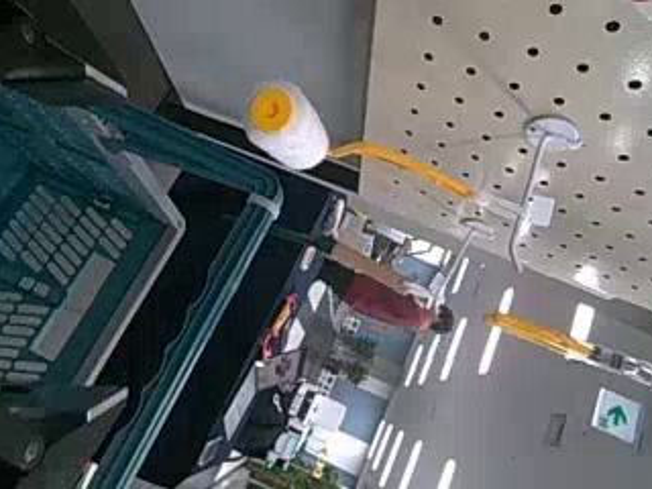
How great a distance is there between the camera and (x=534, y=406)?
135.29 inches

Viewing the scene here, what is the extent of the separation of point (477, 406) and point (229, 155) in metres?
4.549

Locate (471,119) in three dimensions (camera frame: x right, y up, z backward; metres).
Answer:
(0.107, 0.092, -0.322)

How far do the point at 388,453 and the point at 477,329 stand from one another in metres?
1.879

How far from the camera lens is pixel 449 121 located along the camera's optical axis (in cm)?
33.7

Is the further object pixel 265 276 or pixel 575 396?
pixel 575 396

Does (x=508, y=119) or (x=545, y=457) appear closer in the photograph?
(x=508, y=119)

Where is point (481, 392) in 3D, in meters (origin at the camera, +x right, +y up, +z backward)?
(1.536, -1.460, -4.301)

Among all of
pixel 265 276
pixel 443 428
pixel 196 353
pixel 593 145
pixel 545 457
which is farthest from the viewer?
pixel 443 428

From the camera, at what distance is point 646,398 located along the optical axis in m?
2.397

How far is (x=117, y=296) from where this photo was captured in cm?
35.4

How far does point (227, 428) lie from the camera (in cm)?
156.4

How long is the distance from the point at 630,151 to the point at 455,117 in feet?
0.384

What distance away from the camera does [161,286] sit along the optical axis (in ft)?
5.110

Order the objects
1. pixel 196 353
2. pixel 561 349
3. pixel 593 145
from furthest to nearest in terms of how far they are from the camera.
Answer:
pixel 561 349, pixel 593 145, pixel 196 353

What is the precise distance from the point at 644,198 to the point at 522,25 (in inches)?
6.72

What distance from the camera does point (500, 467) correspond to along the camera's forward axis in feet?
11.421

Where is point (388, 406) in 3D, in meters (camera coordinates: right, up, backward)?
(0.833, -2.173, -5.866)

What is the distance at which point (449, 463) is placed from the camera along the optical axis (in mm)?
4202

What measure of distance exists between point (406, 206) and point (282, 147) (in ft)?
0.808

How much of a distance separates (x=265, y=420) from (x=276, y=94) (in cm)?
268.3

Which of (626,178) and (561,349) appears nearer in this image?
(626,178)

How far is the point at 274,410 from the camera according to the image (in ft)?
8.850
